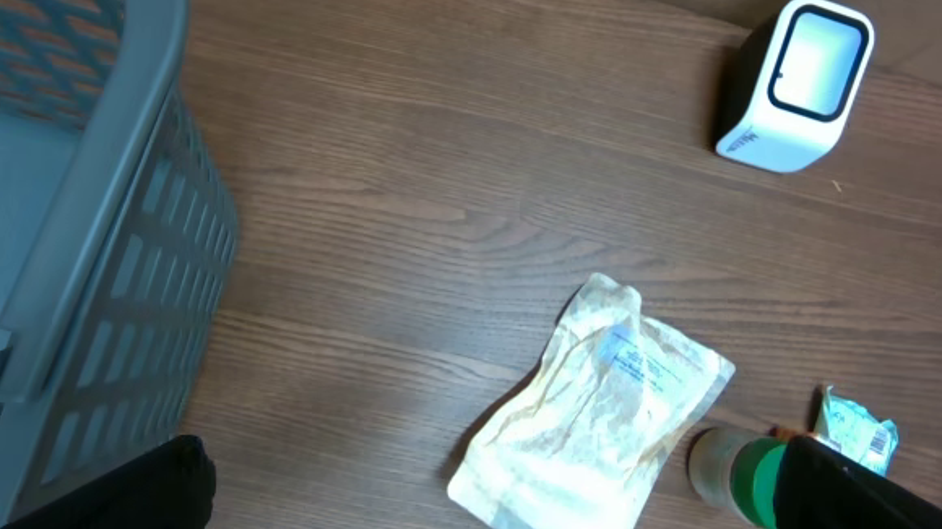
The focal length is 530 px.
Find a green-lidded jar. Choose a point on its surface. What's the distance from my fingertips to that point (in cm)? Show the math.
Where the fingertips would meet: pixel (464, 467), depth ~ 9.5 cm
Green-lidded jar: pixel (718, 468), depth ~ 40.4 cm
Ahead = object depth - fingertip depth = 40.4 - 9.5 = 30.9 cm
Right of the fingertips ~ 19.3 cm
Down from the fingertips ~ 11.1 cm
Straight-line distance = sqrt(ahead**2 + right**2 + down**2) = sqrt(30.9**2 + 19.3**2 + 11.1**2) = 38.1 cm
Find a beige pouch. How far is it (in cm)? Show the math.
Position in the image: (567, 455)
Edges: (529, 385), (657, 476)
Span in pixels = sqrt((657 - 529)**2 + (476 - 385)**2) = 157 px
True span ~ 12.3 cm
Distance = focal length * true span / span in pixels = 530 * 12.3 / 157 = 41.5 cm
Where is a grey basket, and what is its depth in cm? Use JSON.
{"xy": [95, 213], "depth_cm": 15.7}
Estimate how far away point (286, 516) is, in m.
0.40
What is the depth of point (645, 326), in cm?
44.2
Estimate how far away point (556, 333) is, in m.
0.45
